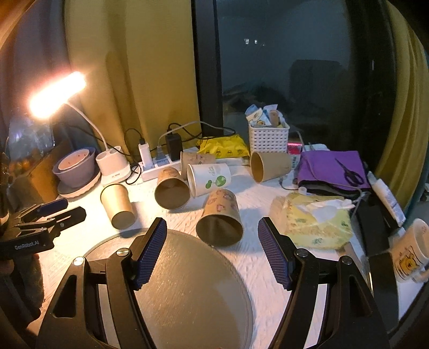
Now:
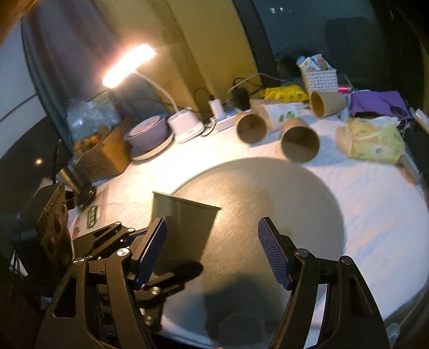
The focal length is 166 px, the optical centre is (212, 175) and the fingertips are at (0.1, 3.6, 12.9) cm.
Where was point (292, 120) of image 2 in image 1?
[218, 192]
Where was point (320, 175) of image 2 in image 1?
[239, 265]
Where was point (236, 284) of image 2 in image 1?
out of view
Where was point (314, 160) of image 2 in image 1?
[237, 244]
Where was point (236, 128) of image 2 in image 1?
[153, 191]
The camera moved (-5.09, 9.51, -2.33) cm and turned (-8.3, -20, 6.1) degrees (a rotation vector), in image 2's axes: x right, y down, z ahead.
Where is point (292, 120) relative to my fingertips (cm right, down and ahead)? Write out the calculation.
Same point in image 1: (218, 192)
Lens distortion: too large to triangulate
Estimated depth ≈ 28.3 cm
Right of the camera ≈ 15.6 cm
Down from the camera ≈ -10.8 cm
From the fingertips = (right, down, depth) − fingertips = (15.6, -10.8, 28.3) − (0.1, 3.6, 12.9) = (15.5, -14.4, 15.4) cm
Would the fingertips close on that exact spot? no
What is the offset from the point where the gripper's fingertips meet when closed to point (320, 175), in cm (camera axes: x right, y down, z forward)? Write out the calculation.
Same point in image 1: (239, 265)
Lens distortion: too large to triangulate
Estimated depth ≈ 23.1 cm
Right of the camera ≈ 17.9 cm
Down from the camera ≈ -0.1 cm
From the fingertips = (right, down, depth) − fingertips = (17.9, -0.1, 23.1) − (0.1, 3.6, 12.9) = (17.8, -3.7, 10.2) cm
Would the fingertips close on that exact spot? no
